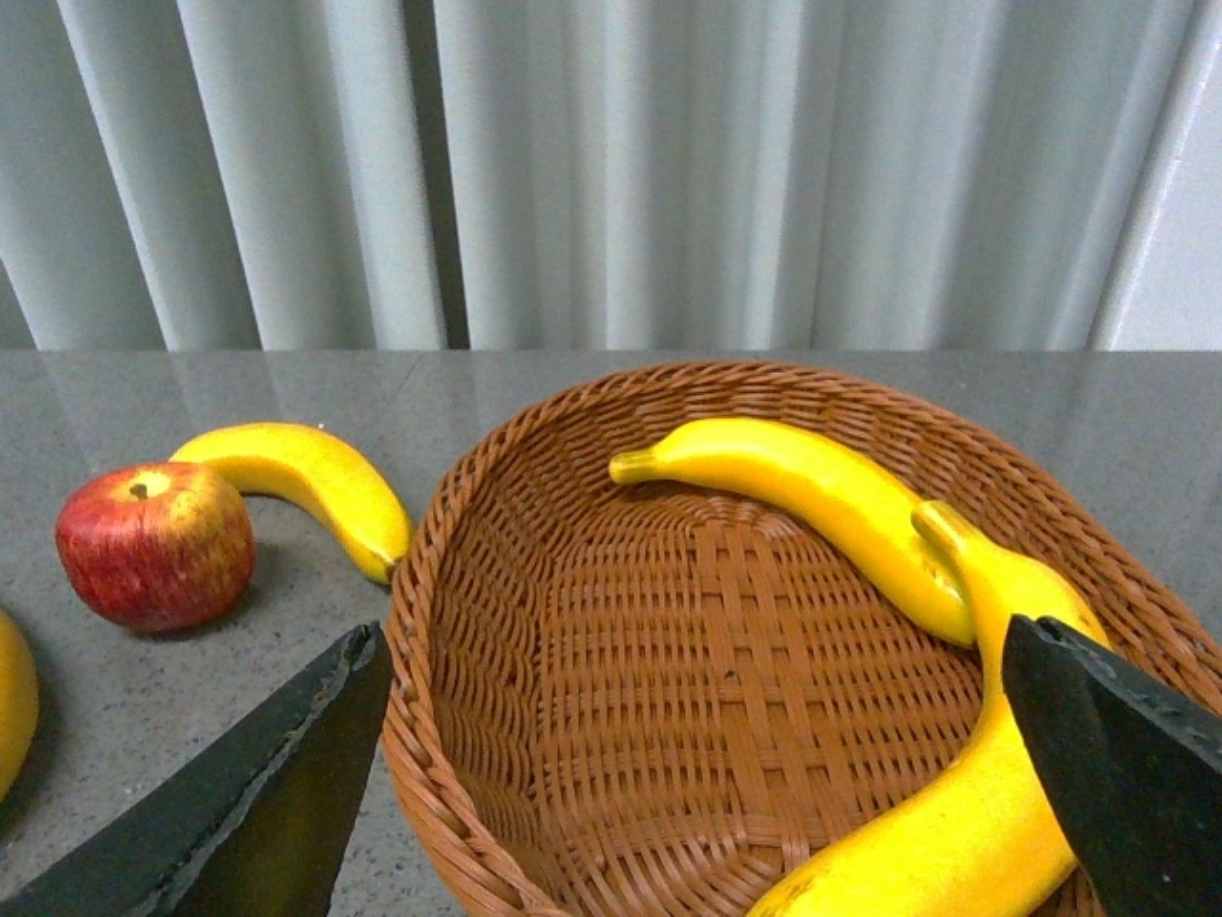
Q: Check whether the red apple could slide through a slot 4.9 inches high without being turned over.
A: Yep
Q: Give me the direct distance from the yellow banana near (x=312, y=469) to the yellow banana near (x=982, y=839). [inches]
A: Approx. 13.1 inches
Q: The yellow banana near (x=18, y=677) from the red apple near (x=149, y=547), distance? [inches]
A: Approx. 2.5 inches
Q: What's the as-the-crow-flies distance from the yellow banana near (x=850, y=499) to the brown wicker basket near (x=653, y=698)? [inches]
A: Approx. 5.0 inches
